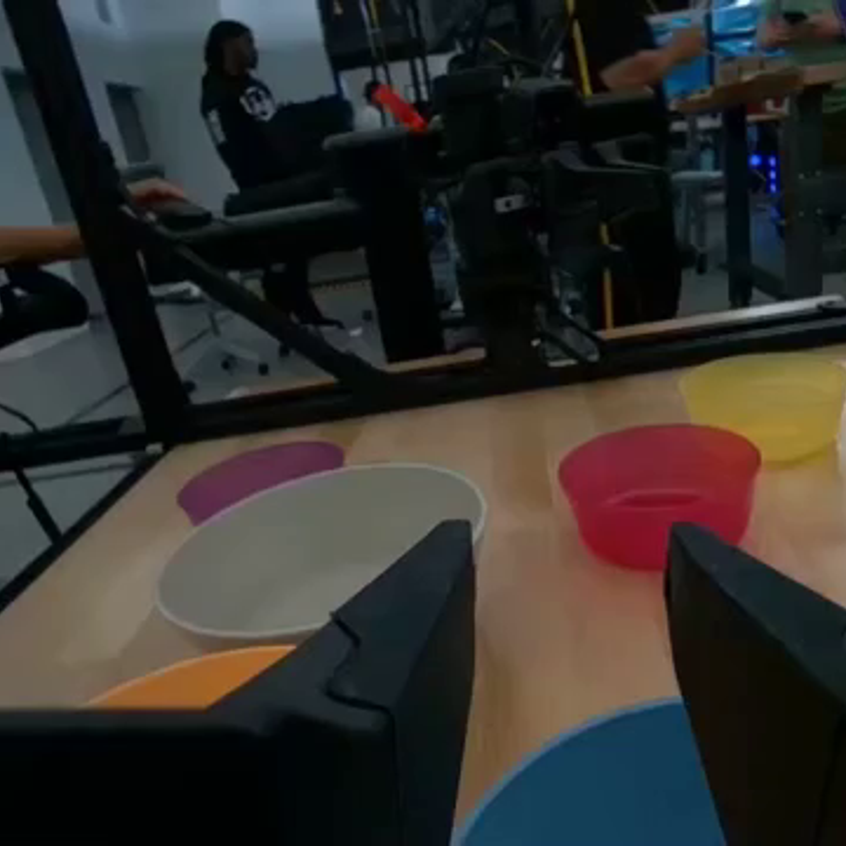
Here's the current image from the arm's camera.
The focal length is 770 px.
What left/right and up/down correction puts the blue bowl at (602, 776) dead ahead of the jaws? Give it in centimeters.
Correction is 2.4 cm right and 12.8 cm down.
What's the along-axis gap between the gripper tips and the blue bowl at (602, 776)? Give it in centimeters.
8.6 cm or so.
